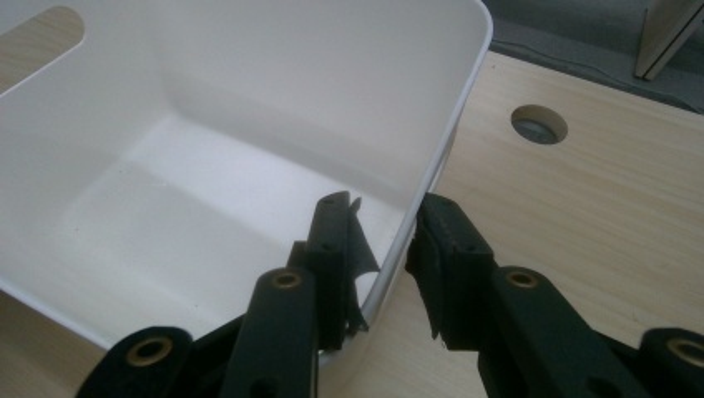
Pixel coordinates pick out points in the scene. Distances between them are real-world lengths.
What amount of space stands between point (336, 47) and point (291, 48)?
0.117 ft

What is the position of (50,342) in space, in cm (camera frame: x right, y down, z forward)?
(-18.2, 8.7, 21.7)

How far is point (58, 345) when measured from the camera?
21.6 centimetres

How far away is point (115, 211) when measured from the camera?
266 mm

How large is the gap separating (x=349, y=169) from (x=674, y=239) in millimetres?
239

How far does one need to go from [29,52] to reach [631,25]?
1924mm

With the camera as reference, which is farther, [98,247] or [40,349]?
[98,247]

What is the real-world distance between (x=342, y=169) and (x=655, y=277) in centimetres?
22.7

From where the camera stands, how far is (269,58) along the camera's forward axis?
0.262 m

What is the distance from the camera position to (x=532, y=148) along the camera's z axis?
30.2cm

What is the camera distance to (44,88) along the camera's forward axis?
230mm

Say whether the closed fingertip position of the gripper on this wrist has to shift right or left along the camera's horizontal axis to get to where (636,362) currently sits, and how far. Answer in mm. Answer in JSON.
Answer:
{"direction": "right", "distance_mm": 40}

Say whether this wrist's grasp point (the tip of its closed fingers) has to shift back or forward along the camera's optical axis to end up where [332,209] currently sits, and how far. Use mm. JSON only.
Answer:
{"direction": "back", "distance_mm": 19}

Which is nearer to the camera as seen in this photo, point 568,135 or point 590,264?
point 590,264

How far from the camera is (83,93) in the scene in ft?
0.824

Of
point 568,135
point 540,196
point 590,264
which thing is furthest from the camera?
point 568,135

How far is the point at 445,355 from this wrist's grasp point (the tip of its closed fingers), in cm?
14.2

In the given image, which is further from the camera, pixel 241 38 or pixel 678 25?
pixel 678 25

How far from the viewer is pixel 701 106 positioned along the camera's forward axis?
1.220 m

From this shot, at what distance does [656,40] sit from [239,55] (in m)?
1.608

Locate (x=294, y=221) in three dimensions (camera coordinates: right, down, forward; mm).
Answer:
(-41, 16, 261)

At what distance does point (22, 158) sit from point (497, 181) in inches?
13.04

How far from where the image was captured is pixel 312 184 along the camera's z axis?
27.7 cm

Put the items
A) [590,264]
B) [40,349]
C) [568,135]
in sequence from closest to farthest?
1. [40,349]
2. [590,264]
3. [568,135]

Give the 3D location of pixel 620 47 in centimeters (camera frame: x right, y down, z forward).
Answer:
(104.7, -59.1, 139.5)

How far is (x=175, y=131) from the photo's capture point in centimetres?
30.5

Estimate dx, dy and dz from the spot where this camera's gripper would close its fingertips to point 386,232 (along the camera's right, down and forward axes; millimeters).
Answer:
(16, 18, 145)
